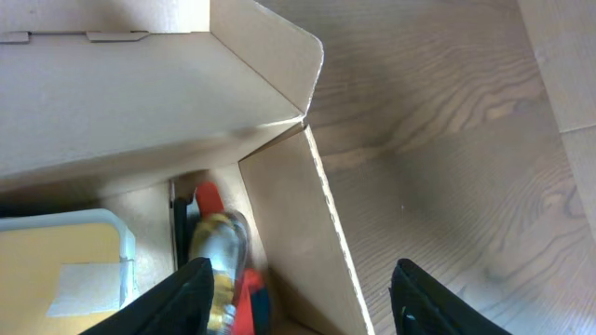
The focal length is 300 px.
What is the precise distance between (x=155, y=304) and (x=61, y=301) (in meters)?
0.064

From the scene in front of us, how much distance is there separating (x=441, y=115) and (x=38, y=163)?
416mm

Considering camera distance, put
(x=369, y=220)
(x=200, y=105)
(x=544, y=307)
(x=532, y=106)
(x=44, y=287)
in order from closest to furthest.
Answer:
(x=44, y=287)
(x=200, y=105)
(x=369, y=220)
(x=544, y=307)
(x=532, y=106)

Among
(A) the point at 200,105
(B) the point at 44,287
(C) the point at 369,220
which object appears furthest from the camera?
(C) the point at 369,220

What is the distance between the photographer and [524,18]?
63.3 cm

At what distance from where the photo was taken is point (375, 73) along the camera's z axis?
1.173ft

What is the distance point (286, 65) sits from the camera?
0.529 feet

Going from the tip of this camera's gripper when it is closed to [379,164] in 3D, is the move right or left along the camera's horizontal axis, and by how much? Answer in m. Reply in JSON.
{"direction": "right", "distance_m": 0.086}

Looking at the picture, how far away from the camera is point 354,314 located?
0.157m

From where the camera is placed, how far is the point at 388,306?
0.942 feet

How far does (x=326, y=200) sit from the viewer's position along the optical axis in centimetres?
15.5

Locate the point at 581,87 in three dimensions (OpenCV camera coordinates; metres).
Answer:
(0.553, -0.157, 0.589)

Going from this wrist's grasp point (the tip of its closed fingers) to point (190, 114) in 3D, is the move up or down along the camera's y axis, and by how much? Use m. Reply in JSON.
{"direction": "up", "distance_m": 0.059}

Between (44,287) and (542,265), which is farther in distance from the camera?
(542,265)

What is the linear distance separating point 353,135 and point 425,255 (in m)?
0.154

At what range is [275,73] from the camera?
17.1cm

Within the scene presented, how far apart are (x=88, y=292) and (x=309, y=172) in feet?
0.348

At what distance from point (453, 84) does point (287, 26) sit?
36.9cm

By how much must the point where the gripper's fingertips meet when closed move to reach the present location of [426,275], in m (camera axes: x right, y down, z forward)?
(0.035, -0.005, -0.015)

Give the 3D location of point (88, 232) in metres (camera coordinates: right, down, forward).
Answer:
(-0.078, 0.024, 0.110)

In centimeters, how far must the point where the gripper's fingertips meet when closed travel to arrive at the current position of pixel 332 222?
6.2

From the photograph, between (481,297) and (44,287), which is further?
(481,297)

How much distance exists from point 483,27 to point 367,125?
394mm

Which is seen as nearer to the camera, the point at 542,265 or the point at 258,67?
the point at 258,67

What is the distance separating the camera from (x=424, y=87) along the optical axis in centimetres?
40.0

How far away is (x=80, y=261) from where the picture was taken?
0.350 ft

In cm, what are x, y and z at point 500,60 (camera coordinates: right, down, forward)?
(36.3, -19.6, 54.3)
